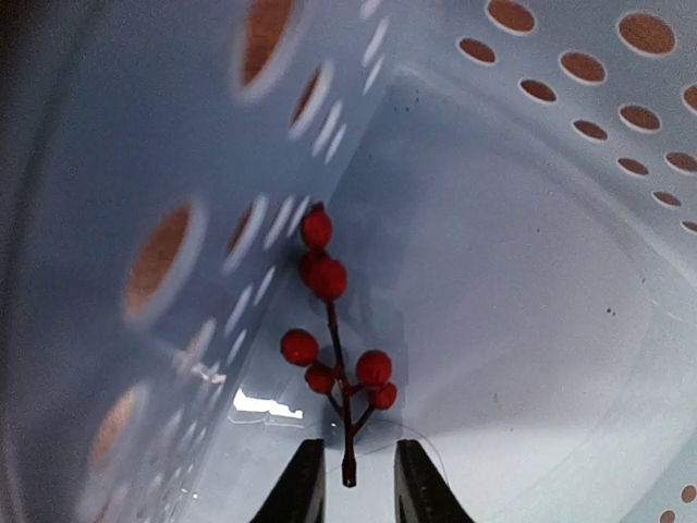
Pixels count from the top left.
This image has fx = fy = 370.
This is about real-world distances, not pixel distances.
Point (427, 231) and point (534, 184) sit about 3.1cm from each other.
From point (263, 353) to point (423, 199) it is 5.6cm.
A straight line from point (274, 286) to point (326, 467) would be 6.2cm long.
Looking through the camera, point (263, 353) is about 9.3cm away.
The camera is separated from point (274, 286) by 8.5cm.
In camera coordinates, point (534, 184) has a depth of 8.6cm.
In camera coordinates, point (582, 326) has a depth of 9.5cm.
